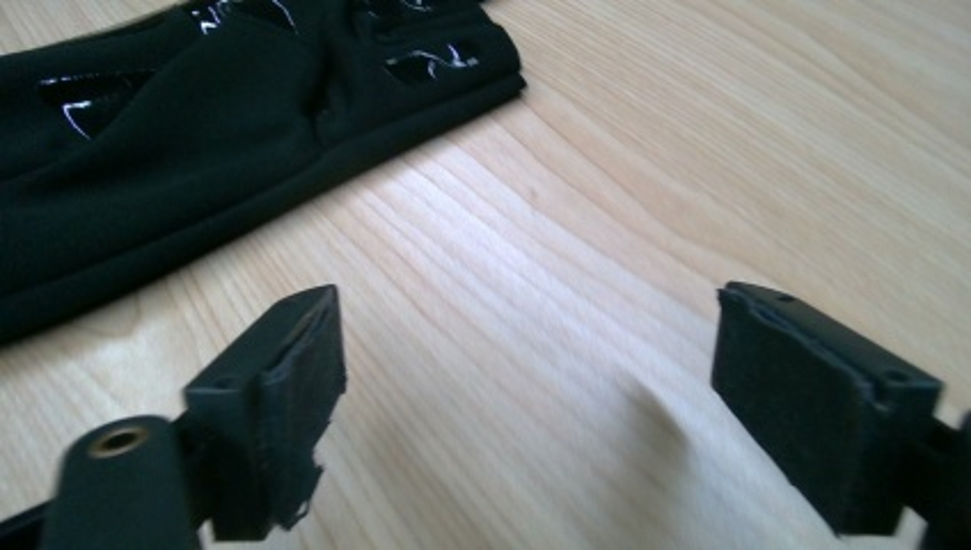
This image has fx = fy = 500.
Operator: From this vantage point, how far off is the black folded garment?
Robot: approximately 130 mm
